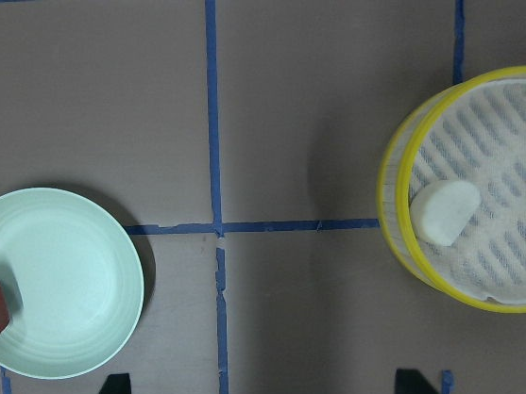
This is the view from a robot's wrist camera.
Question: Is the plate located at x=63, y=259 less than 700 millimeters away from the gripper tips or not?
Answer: yes

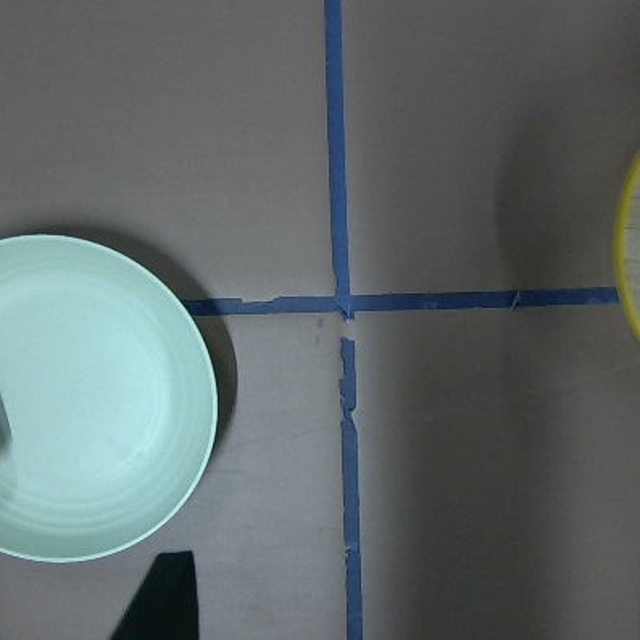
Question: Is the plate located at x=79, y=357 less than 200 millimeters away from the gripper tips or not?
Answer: no

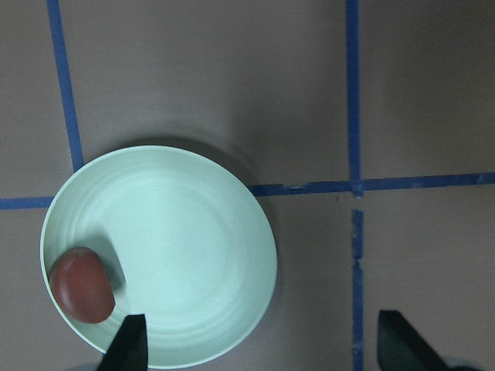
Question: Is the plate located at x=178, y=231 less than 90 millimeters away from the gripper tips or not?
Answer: no

